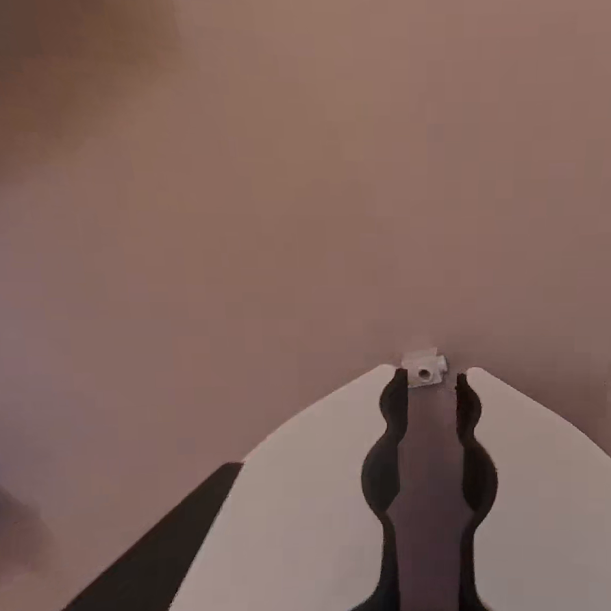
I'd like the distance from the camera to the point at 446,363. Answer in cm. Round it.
15 cm.

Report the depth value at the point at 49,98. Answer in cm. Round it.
17 cm.

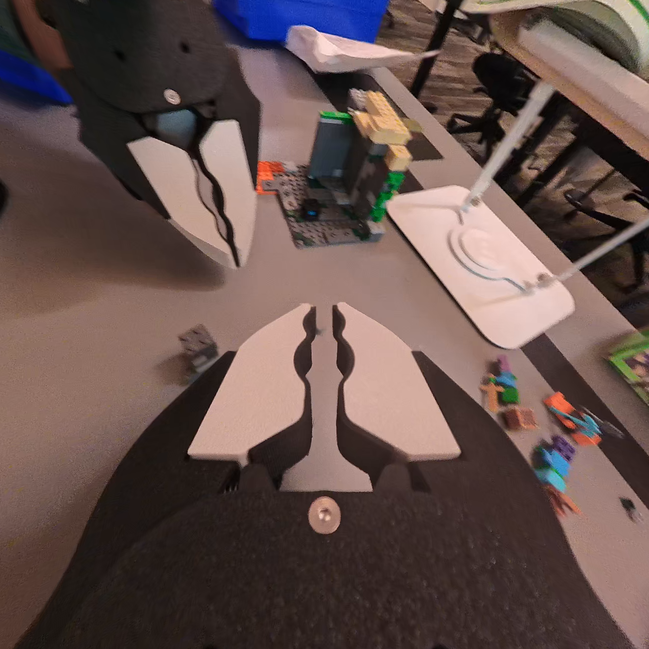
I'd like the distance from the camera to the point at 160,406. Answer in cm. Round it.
18 cm.

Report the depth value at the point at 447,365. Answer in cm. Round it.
25 cm.

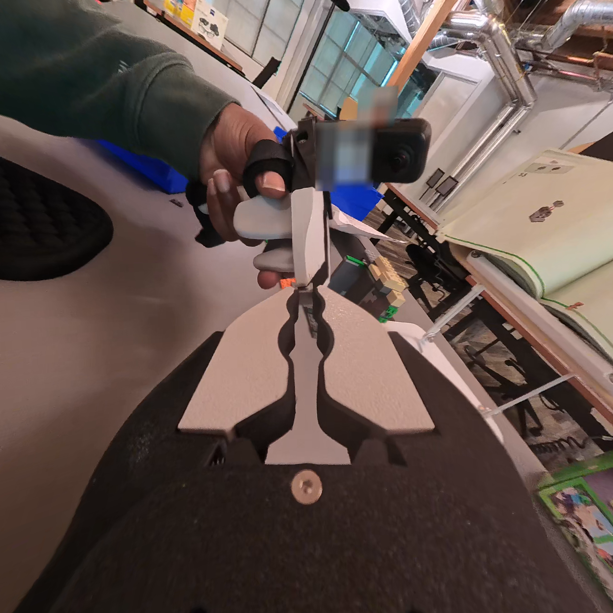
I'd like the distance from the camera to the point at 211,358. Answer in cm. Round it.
8 cm.

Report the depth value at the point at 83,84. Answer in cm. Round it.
20 cm.

